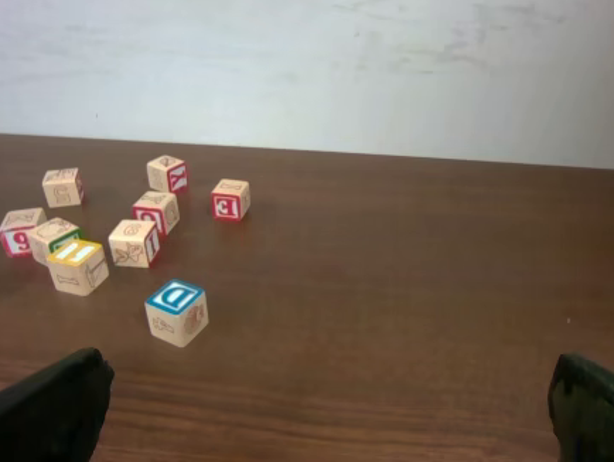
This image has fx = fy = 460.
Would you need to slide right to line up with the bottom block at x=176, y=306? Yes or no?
No.
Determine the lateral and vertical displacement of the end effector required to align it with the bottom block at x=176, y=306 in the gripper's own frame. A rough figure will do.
Left: 0.10m, down: 0.12m.
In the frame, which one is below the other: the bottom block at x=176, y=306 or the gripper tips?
The gripper tips.
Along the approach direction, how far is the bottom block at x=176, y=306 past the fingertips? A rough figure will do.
Roughly 0.18m.
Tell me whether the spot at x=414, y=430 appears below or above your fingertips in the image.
Below.
